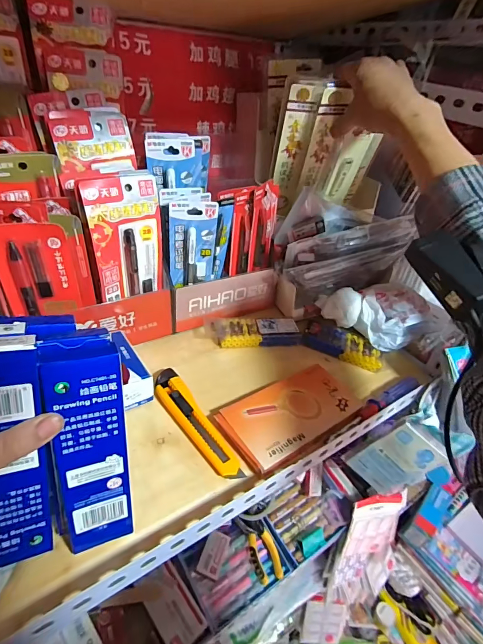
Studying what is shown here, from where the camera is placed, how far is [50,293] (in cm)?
40.0

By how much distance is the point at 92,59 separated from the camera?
412 mm

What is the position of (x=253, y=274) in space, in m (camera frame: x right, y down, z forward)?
(0.019, -0.074, 0.548)

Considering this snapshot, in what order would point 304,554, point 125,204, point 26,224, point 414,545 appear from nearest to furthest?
point 26,224, point 125,204, point 304,554, point 414,545

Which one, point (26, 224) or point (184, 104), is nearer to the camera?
point (26, 224)

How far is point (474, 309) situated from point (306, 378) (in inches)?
9.16

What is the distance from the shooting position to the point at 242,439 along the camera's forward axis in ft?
1.231

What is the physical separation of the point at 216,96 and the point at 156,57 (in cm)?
11.1

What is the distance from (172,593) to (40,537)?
382 mm

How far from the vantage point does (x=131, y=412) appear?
15.83 inches

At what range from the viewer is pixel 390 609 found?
3.687 ft

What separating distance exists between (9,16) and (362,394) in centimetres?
60.1

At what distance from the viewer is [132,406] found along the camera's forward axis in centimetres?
40.7

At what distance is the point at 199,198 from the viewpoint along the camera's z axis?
449 millimetres

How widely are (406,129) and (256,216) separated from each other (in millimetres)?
210

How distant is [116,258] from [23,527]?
0.908ft

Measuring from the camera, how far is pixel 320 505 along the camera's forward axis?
71.2 centimetres

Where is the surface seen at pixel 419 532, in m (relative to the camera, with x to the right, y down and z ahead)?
(0.546, 0.648, 1.084)

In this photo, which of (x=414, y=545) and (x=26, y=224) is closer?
(x=26, y=224)

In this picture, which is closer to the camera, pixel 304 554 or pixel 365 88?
pixel 365 88

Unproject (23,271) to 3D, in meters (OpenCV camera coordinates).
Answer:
(-0.230, -0.053, 0.373)

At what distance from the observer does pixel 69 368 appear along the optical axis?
8.67 inches

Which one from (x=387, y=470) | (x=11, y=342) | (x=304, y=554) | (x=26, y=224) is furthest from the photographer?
(x=304, y=554)
